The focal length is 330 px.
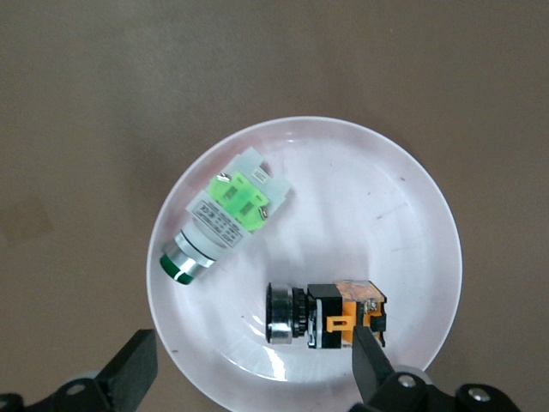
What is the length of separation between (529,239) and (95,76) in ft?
0.951

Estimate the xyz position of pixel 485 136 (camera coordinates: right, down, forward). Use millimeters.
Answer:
(131, -46, 208)

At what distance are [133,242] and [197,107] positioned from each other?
92mm

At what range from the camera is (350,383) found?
0.701 feet

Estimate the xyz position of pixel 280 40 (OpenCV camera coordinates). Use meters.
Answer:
(0.002, -0.102, 0.199)

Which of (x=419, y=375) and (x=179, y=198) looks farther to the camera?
(x=179, y=198)

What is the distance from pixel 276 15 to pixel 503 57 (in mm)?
142

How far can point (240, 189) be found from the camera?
0.176 meters

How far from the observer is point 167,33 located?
19.7cm

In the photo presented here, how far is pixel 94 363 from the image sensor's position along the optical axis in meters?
0.210

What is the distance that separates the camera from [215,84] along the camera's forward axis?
20.0cm

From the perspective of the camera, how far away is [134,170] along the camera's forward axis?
0.202 metres

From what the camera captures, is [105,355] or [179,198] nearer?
[179,198]

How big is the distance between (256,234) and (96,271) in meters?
0.103

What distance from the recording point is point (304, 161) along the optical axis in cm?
20.3

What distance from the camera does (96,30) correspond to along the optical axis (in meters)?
0.196

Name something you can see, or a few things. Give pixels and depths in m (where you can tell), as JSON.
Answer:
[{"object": "orange switch", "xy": [326, 315], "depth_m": 0.179}, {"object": "white plate", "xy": [420, 215], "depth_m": 0.206}, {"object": "green-and-clear component", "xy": [225, 217]}]

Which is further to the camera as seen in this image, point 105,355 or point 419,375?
point 105,355
